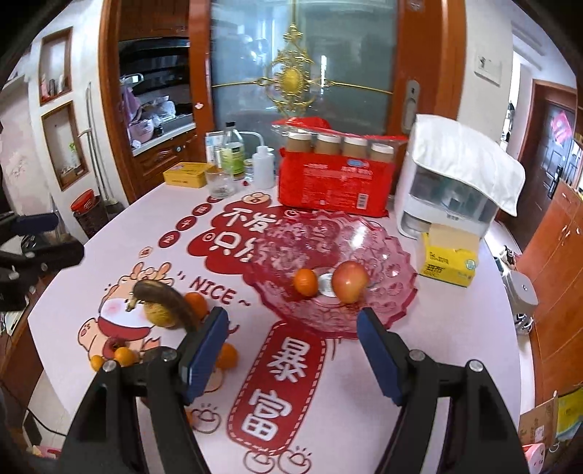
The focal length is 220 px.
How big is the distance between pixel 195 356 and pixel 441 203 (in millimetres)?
505

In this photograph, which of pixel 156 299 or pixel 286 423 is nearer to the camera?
pixel 286 423

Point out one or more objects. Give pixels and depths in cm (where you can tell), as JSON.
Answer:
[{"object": "red apple", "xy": [349, 282], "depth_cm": 32.0}, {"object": "pink glass fruit bowl", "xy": [386, 288]}]

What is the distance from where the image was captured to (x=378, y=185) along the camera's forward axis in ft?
1.595

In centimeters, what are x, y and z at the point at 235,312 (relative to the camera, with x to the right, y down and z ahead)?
(-9.2, 9.9, 34.3)

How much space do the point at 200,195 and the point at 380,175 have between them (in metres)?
0.504

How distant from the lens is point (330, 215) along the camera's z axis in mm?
433

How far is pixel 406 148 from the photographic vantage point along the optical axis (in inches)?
18.71

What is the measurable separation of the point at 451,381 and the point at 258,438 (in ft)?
0.847

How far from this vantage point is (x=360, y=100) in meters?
0.498

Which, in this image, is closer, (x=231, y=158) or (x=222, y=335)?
(x=222, y=335)

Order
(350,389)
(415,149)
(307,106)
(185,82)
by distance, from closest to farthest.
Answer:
(350,389), (415,149), (307,106), (185,82)

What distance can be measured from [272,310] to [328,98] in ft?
1.908

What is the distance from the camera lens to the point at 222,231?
49.3 cm

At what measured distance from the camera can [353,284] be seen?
0.317m

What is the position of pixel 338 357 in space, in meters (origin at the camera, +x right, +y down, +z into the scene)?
(0.067, 0.154, 0.291)

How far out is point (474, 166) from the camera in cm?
30.2

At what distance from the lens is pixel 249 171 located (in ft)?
2.176
